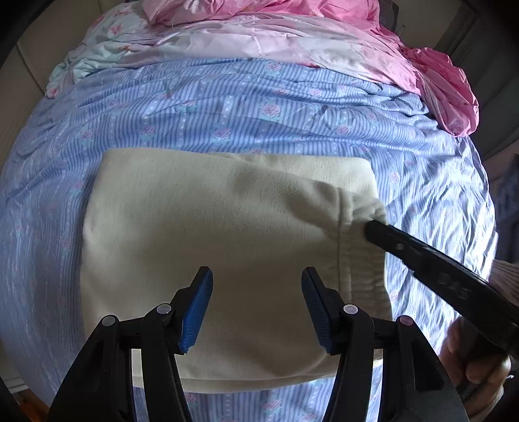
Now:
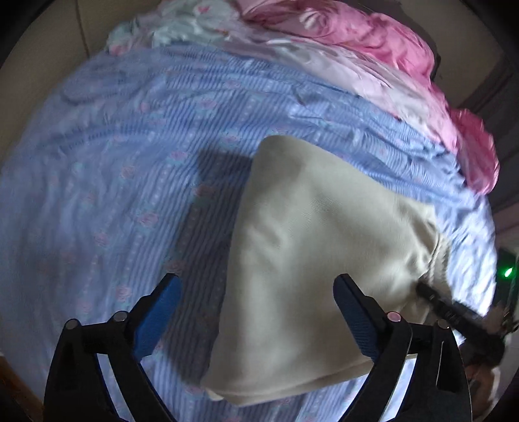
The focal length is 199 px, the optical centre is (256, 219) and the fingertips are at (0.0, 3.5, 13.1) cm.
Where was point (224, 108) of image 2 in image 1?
[97, 134]
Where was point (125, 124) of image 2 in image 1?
[43, 171]
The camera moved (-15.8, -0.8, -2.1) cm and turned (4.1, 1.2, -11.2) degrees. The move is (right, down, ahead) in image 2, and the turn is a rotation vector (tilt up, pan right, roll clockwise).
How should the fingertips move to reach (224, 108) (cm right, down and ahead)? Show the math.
Match in image 1: (97, 134)
Lens distortion: too large to triangulate
Estimated depth ≈ 21.6 cm
Right of the camera ≈ -3.9 cm
Down from the camera ≈ -13.7 cm
From the fingertips = (right, down, depth) - fingertips = (-3.9, -13.7, 21.6) - (0.0, 3.5, 13.1) = (-3.9, -17.2, 8.5) cm
Between the fingers? no
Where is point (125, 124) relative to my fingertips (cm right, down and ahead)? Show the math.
Match in image 1: (43, 171)
Lens distortion: too large to triangulate
Estimated depth ≈ 20.1 cm
Right of the camera ≈ -17.6 cm
Down from the camera ≈ -12.8 cm
From the fingertips = (right, down, depth) - fingertips = (-17.6, -12.8, 20.1) - (0.0, 3.5, 13.1) = (-17.6, -16.3, 7.0) cm
Between the fingers? no
